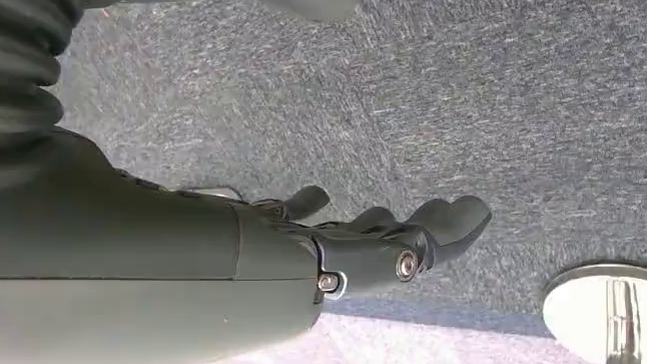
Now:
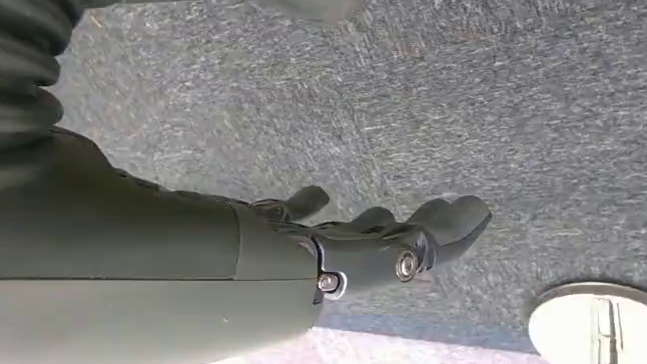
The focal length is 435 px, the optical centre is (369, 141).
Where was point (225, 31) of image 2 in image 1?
[231, 16]
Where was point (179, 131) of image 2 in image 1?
[189, 120]
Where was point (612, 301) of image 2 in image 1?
[628, 282]
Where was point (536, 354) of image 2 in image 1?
[551, 338]
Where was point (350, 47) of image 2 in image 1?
[356, 28]
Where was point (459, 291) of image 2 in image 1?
[471, 275]
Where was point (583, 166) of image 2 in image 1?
[598, 145]
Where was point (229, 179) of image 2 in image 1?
[240, 167]
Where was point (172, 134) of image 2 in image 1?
[182, 123]
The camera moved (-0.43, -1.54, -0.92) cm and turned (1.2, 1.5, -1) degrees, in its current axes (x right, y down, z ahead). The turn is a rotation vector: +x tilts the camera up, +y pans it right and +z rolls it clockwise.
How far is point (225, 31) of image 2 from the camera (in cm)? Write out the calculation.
Match in image 1: (231, 16)
Lens distortion: small
Without the rotation = (231, 16) rotated by (-1.2, -1.5, 1) degrees = (221, 22)
Parallax in y = 22 - 31 = -9 px, too small to triangulate
Depth by eye ≈ 85.9 cm
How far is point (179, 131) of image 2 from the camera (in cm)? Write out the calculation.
Match in image 1: (189, 120)
Lens distortion: small
Without the rotation = (189, 120) rotated by (-1.2, -1.5, 1) degrees = (176, 126)
Parallax in y = 126 - 131 = -5 px, too small to triangulate
Depth by eye ≈ 110.5 cm
